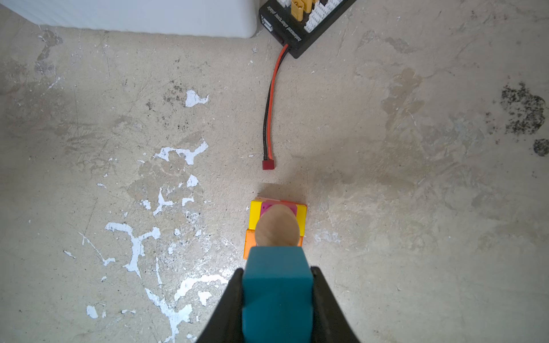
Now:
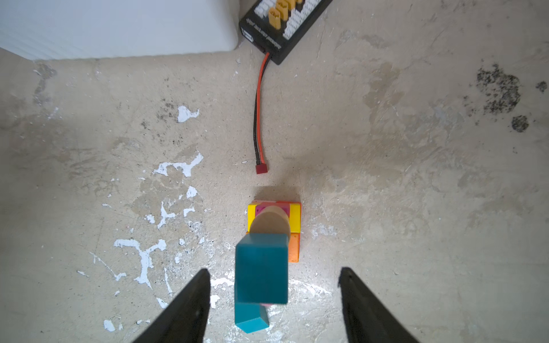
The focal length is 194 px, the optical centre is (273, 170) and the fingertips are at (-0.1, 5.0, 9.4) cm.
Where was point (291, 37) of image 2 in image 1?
[312, 30]
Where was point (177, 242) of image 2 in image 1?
[172, 232]
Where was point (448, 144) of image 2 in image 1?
[465, 160]
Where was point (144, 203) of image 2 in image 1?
[141, 187]
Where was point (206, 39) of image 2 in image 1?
[223, 22]
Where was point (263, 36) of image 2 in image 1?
[283, 26]
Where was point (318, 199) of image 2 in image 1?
[325, 203]
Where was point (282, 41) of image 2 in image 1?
[303, 33]
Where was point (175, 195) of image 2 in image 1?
[175, 183]
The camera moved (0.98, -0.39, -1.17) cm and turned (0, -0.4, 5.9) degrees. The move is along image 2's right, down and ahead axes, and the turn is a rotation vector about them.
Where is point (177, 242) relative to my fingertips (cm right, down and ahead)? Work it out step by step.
In image 1: (172, 232)
Lens distortion: small
Corrected for the turn = (172, 232) rotated by (0, 0.4, -5.9) degrees = (181, 242)
Disparity in x = 181 - 177 = 4 px, too small to triangulate
Depth ≈ 24.8 cm
Right of the camera ≈ -12.4 cm
Down from the camera ≈ 8.7 cm
Offset = (right, down, depth) - fingertips = (-12.4, 8.7, 24.8) - (-0.1, 5.0, 9.4) = (-12.3, 3.7, 15.4) cm
Between the fingers? no
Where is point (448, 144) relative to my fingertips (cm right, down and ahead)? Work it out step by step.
In image 1: (465, 160)
Lens distortion: small
Corrected for the turn = (465, 160) rotated by (0, 0.4, -5.9) degrees = (466, 140)
Disparity in x = 466 - 448 = 18 px
Pixels from centre = 466 - 273 = 193 px
Depth = (focal length × move right - pixels from centre × move ahead) / disparity = (194 × 0.98 - 193 × (-1.17)) / 18 = (190.12 - (-225.81)) / 18 = 415.93 / 18 = 23.1 cm
Right of the camera ≈ 20.9 cm
Down from the camera ≈ -2.9 cm
Offset = (right, down, depth) - fingertips = (20.9, -2.9, 23.1) - (-0.1, 5.0, 9.4) = (21.0, -7.9, 13.7) cm
Between the fingers? no
